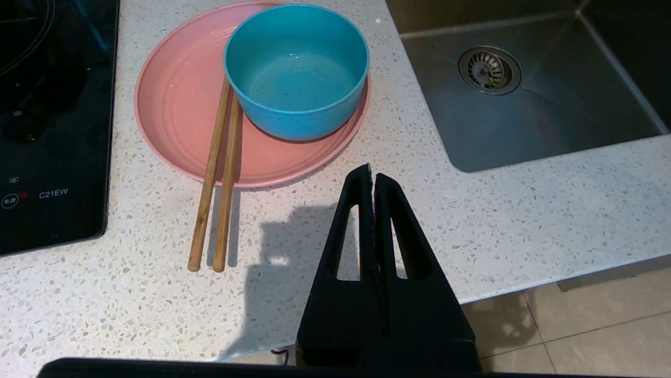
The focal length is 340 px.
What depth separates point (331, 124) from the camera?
10.45 inches

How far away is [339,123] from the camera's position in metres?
0.275

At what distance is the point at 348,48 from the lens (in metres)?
0.289

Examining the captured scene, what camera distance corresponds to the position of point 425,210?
0.273 m

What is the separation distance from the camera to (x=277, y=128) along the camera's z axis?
0.864ft

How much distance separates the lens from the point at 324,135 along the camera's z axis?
280 millimetres
